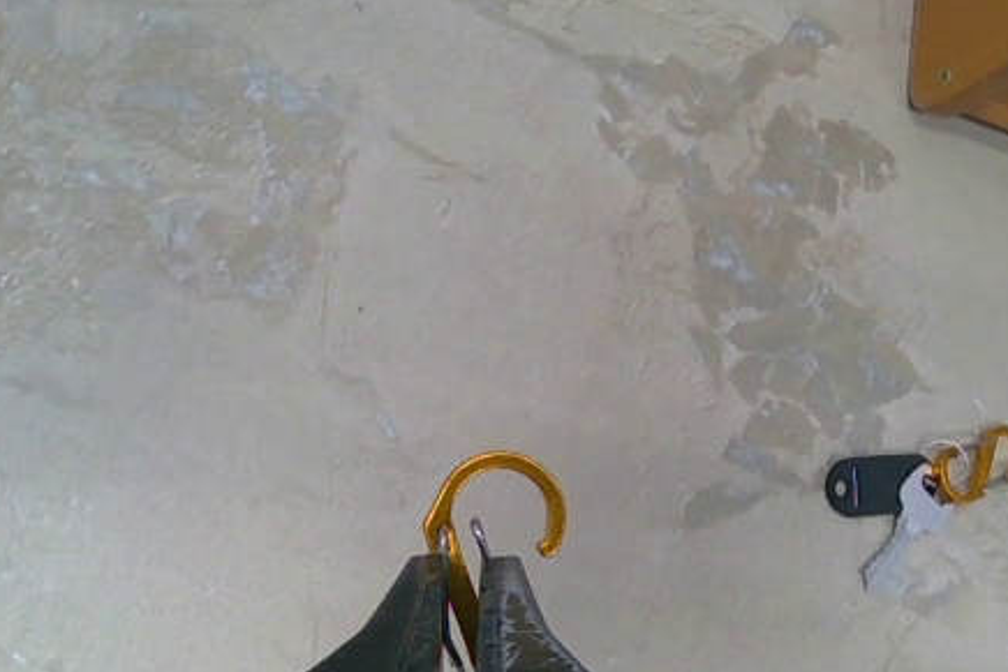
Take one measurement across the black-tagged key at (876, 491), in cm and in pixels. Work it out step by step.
Physical size ≈ 2.2 cm
Opposite edges: (876, 456), (876, 516)
Size in the image = 516 - 456 = 60 px
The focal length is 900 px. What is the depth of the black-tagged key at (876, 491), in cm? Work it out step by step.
Distance = focal length * physical size / size in the image = 900 * 2.2 / 60 = 33.0 cm
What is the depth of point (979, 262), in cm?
36.2
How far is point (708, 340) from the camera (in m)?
0.320
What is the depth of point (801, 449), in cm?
32.7
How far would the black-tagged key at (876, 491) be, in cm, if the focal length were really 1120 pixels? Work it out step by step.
Distance = focal length * physical size / size in the image = 1120 * 2.2 / 60 = 41.1 cm
